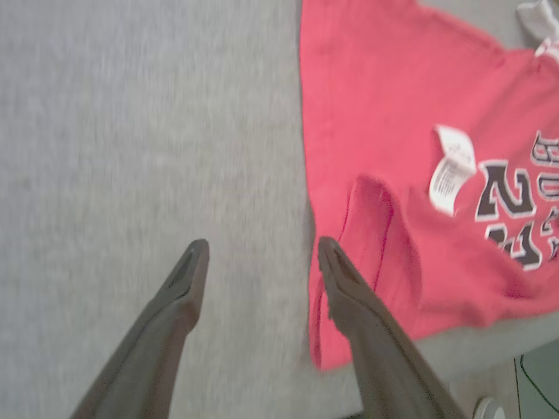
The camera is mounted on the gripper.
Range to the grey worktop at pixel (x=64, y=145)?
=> I'd say 10.7 cm.
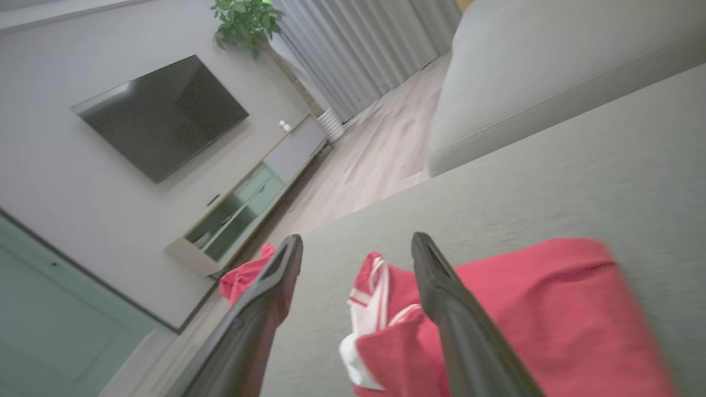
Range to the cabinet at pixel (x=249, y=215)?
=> I'd say 230.6 cm.
